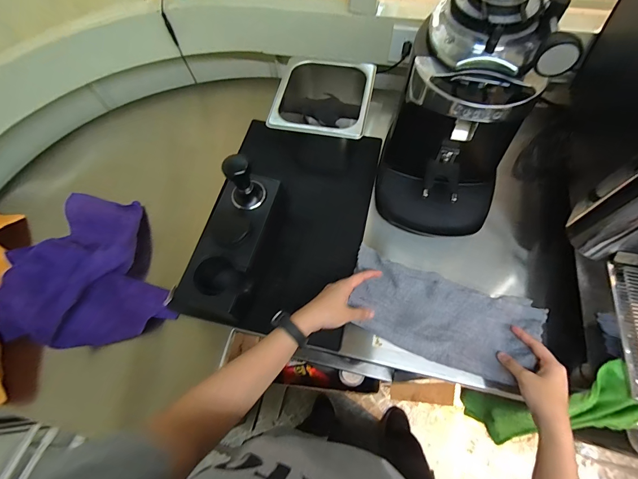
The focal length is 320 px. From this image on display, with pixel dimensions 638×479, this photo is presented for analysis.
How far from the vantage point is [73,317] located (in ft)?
1.701

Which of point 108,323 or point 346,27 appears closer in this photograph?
point 108,323

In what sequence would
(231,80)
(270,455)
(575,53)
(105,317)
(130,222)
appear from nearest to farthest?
(270,455) < (575,53) < (105,317) < (130,222) < (231,80)

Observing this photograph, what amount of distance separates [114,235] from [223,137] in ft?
1.677

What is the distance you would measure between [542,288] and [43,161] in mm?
1110

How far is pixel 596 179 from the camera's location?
49.6cm

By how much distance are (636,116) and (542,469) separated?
47.5 centimetres

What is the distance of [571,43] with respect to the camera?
34.1 centimetres

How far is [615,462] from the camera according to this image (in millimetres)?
1060

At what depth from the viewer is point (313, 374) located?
1.130m

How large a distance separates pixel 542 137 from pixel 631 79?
22.6cm

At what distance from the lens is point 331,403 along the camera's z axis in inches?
47.36

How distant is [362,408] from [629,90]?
1170mm

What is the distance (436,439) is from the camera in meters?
1.156

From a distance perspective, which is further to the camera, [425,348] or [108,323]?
[108,323]

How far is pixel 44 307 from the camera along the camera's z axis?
515 mm

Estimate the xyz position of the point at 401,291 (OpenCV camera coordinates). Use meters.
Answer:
(0.136, 0.086, 0.533)

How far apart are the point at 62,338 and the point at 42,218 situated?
17.31 inches

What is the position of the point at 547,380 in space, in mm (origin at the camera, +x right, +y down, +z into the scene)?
(293, 181, 412)

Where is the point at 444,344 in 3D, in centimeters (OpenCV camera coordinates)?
(18.7, 15.8, 48.2)

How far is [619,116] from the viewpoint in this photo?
18.66 inches

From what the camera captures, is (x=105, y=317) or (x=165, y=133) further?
(x=165, y=133)

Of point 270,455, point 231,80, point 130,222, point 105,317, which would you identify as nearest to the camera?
point 270,455
